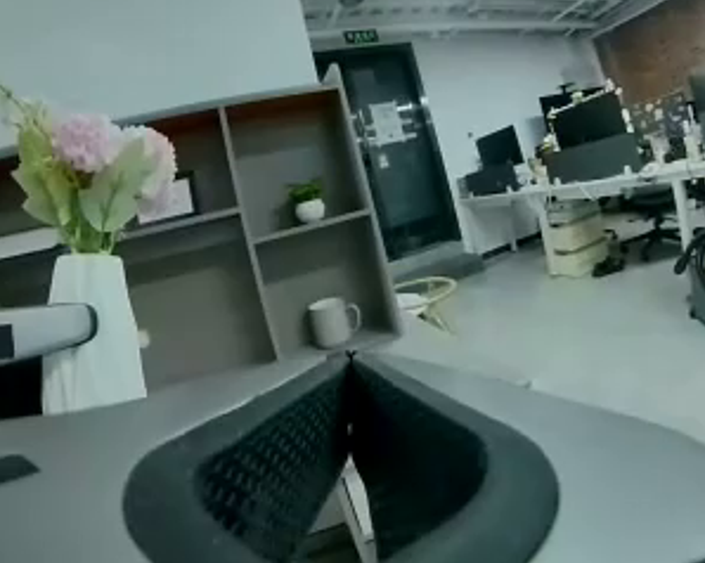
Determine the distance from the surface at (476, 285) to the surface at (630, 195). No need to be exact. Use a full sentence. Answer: A string stretched from the surface at (476, 285) to the surface at (630, 195) would measure 153 centimetres.
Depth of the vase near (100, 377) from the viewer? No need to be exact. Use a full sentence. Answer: From the viewpoint of this photo, the vase near (100, 377) is 20 centimetres away.
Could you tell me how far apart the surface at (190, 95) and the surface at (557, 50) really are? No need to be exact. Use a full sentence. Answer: The vector from the surface at (190, 95) to the surface at (557, 50) has a length of 508 centimetres.
